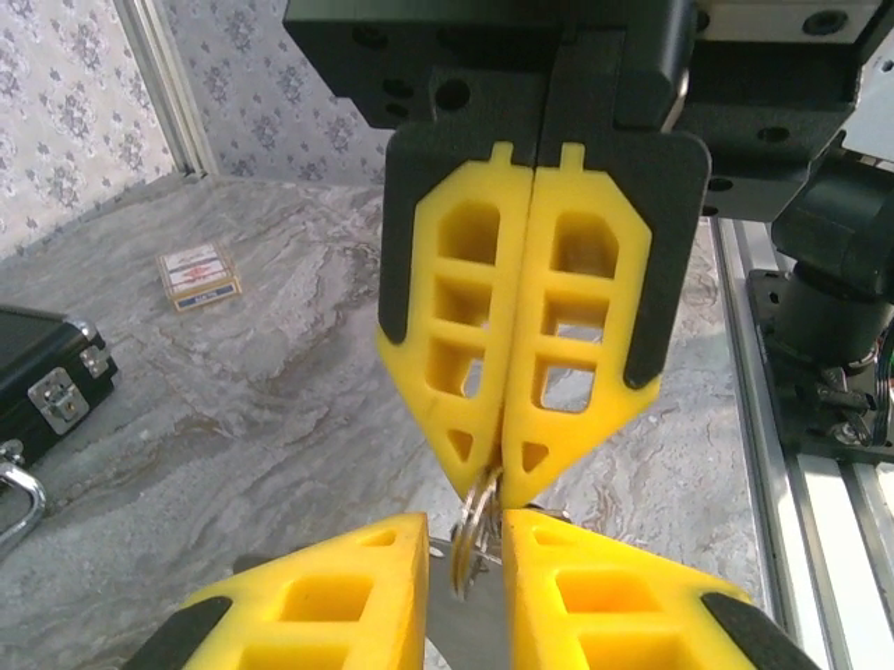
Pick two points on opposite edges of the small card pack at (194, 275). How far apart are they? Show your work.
True size ≈ 6.0 cm
Opposite edges: (165, 285), (232, 264)
Size in the image = √((232 − 165)² + (285 − 264)²) = 70 px
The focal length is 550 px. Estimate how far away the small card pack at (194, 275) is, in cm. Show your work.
Distance from the camera = focal length × true size ÷ size in the image = 550 × 6.0 ÷ 70 = 47.1 cm
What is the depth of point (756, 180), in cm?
11.8
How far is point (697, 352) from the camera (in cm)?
40.6
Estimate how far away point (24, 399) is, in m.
0.335
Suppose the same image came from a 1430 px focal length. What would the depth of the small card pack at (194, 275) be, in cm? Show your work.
Distance from the camera = focal length × true size ÷ size in the image = 1430 × 6.0 ÷ 70 = 122.6 cm
